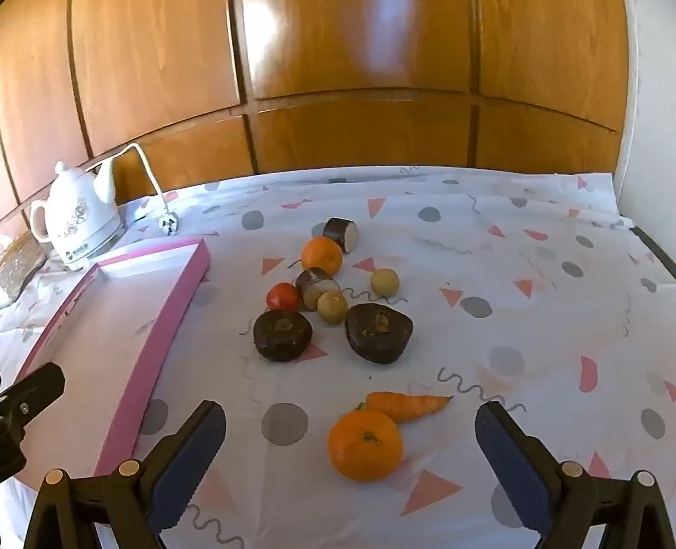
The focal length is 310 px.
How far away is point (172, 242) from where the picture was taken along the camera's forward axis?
370mm

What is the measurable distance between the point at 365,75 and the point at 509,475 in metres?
0.527

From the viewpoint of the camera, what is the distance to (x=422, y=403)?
0.553 feet

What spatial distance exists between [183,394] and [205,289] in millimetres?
131

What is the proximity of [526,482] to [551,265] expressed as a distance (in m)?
0.321

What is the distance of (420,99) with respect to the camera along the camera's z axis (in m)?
0.447

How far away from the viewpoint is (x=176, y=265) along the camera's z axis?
0.336 metres

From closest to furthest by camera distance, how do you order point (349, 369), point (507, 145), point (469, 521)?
point (469, 521)
point (349, 369)
point (507, 145)

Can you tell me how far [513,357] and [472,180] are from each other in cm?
37.2

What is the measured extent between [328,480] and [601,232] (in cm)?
51.9

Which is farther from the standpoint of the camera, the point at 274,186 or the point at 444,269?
the point at 274,186

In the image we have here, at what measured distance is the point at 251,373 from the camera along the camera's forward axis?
0.691 ft

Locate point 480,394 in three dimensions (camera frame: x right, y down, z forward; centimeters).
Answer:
(9.6, 7.9, 18.0)

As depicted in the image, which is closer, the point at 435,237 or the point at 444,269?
the point at 444,269

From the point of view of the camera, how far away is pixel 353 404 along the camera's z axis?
185 mm

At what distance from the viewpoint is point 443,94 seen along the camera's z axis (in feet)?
1.434

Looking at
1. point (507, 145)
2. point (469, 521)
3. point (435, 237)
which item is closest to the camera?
point (469, 521)

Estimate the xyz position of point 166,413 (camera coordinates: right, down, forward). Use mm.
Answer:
(-125, 95, 180)

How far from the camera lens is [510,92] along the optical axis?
41.5 cm

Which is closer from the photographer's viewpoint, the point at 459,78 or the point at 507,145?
the point at 459,78

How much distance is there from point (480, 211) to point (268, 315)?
311mm

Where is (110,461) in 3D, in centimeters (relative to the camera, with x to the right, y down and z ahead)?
(-14.2, 10.7, 12.4)

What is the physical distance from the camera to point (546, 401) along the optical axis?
6.51 inches
